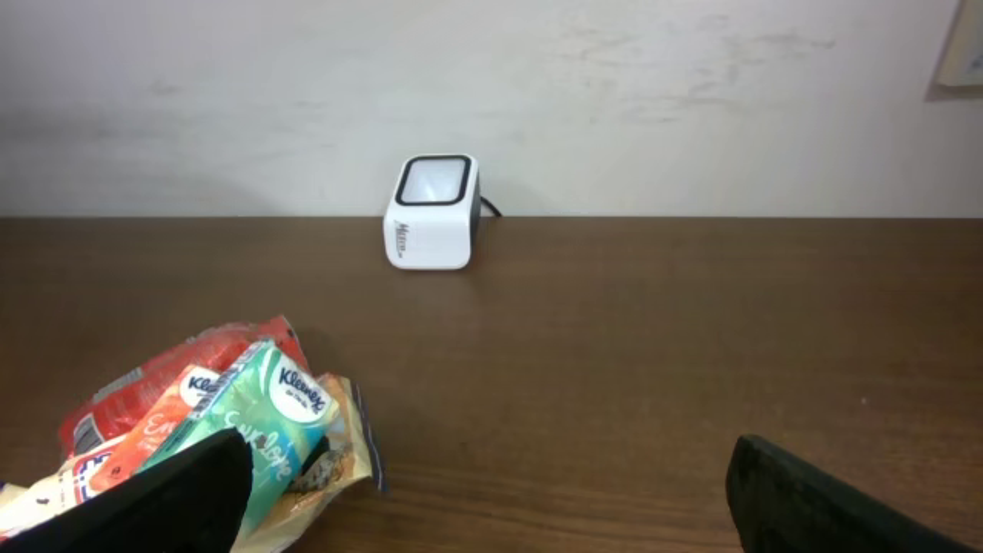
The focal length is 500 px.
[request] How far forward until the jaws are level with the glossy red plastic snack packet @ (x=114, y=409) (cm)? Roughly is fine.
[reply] 17 cm
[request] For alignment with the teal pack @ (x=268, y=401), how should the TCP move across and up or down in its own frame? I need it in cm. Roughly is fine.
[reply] 10 cm to the left; 8 cm down
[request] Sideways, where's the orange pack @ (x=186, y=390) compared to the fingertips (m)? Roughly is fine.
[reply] 0.16 m to the left
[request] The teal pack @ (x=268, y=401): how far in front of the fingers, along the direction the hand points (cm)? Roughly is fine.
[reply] 12 cm
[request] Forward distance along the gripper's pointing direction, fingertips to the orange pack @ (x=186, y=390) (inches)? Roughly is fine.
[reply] 6 in
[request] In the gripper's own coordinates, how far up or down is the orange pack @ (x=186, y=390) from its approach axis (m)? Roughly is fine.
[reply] 0.09 m down
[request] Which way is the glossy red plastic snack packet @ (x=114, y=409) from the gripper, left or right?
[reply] left
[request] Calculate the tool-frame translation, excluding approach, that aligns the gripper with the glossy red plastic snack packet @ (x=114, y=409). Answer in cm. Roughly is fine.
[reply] 23 cm to the left; 13 cm down
